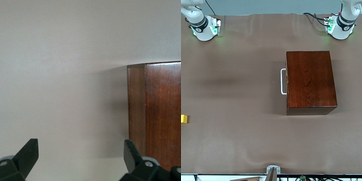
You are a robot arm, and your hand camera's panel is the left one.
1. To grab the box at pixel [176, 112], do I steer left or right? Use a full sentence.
To reach the box at pixel [176, 112], the hand has to go right.
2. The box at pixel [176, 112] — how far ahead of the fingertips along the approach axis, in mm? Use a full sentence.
The remaining forward travel before the fingers are even with the box at pixel [176, 112] is 247 millimeters.
